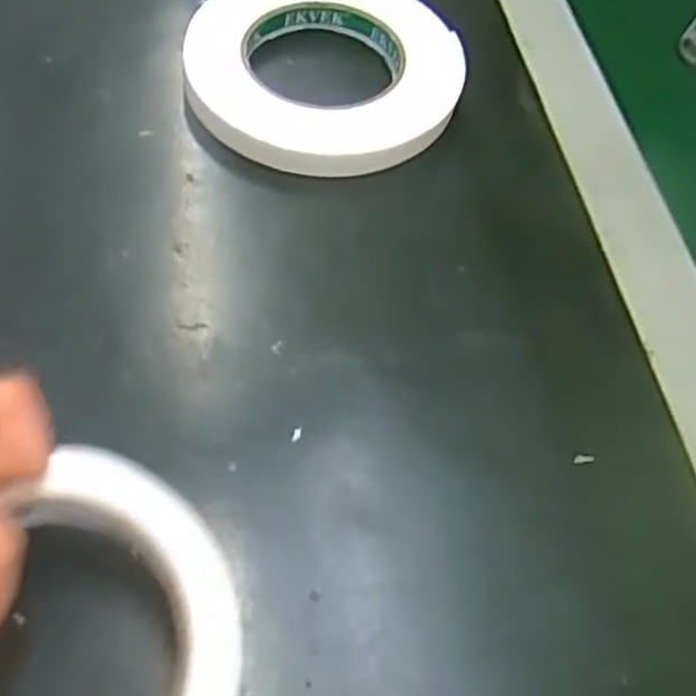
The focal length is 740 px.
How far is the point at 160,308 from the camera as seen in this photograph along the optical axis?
298 millimetres

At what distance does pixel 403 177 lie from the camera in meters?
0.358

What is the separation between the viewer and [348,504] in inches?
10.81

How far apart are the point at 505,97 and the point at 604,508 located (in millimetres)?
207

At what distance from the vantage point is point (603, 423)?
0.304 meters

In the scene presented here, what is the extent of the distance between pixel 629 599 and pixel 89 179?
0.271m

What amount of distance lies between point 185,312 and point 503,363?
12.9cm

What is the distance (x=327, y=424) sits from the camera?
0.286 metres

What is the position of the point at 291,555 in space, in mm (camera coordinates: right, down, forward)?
(-22, 73, 262)

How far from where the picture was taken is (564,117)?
384 millimetres

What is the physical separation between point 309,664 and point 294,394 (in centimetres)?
9.7

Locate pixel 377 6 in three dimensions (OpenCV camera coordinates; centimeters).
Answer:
(1.1, -17.7, 39.1)

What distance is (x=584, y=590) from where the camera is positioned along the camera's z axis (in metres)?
0.272

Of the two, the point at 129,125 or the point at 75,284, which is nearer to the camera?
the point at 75,284

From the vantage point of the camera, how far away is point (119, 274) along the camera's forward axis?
0.303 m

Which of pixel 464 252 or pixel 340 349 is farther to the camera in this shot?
pixel 464 252

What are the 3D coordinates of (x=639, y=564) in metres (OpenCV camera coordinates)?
(0.095, 0.074, 0.278)

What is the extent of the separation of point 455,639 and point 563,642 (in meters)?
0.034

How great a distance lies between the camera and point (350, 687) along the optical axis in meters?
0.243

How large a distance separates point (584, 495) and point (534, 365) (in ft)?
0.175
